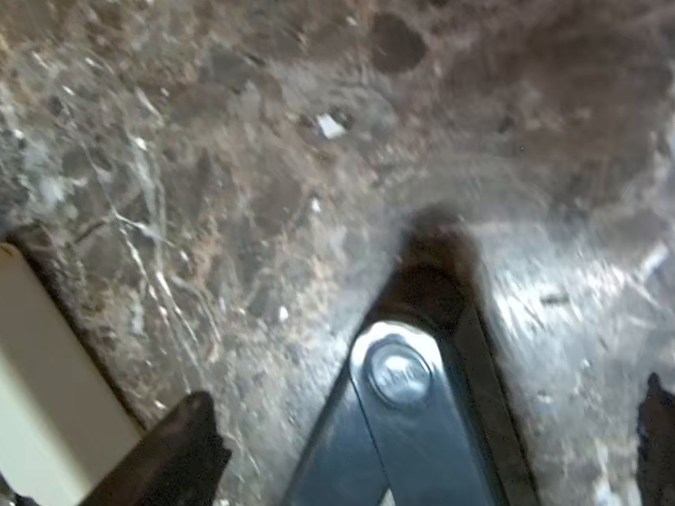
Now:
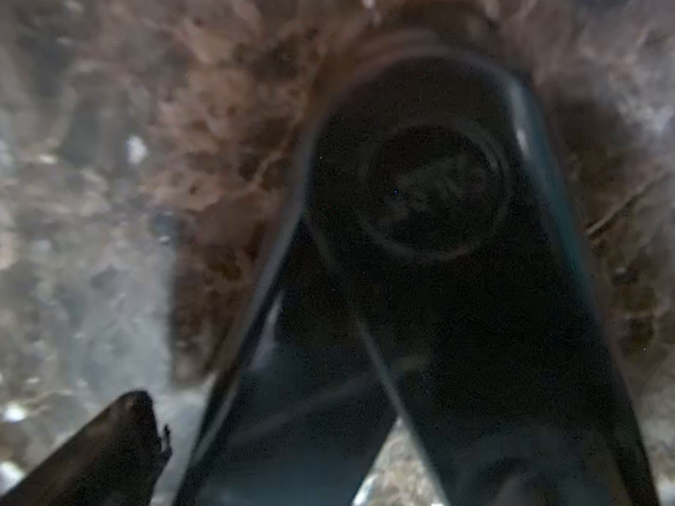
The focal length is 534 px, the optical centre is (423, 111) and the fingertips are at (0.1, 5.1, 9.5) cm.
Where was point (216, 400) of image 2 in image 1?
[304, 458]
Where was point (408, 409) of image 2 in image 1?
[391, 485]
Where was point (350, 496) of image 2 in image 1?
out of view
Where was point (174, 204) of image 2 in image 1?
[297, 343]
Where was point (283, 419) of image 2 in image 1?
[334, 476]
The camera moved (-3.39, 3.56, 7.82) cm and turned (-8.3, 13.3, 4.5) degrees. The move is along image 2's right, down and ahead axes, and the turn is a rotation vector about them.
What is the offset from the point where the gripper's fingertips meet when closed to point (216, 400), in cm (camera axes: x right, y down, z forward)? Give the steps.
In image 1: (304, 458)
Lens distortion: small, but non-square pixels can throw off triangulation
Estimated depth ≈ 7.7 cm
Right of the camera ≈ -3.0 cm
Down from the camera ≈ 3.9 cm
From the fingertips = (right, down, depth) − fingertips = (-3.0, 3.9, 7.7) − (0.1, 5.1, 9.5) = (-3.1, -1.2, -1.8) cm
Is that point where the fingertips would close? no
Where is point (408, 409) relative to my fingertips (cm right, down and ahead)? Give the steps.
In image 1: (391, 485)
Lens distortion: small
With the camera's turn undone = (391, 485) rotated by (8.3, -13.3, -4.5) degrees = (296, 396)
Parallax in x = 296 − 408 = -112 px
Pixels from centre = 296 − 423 = -127 px
Depth = (focal length × move right − pixels from centre × move ahead) ÷ parallax = (534 × (-3.39) − (-127) × 7.82) ÷ (-112) = (-1810.26 − (-993.14)) ÷ (-112) = -817.12 ÷ (-112) = 7.3 cm
Right of the camera ≈ -0.2 cm
Down from the camera ≈ 3.8 cm
From the fingertips = (right, down, depth) − fingertips = (-0.2, 3.8, 7.3) − (0.1, 5.1, 9.5) = (-0.3, -1.3, -2.2) cm
Is that point where the fingertips would close? no
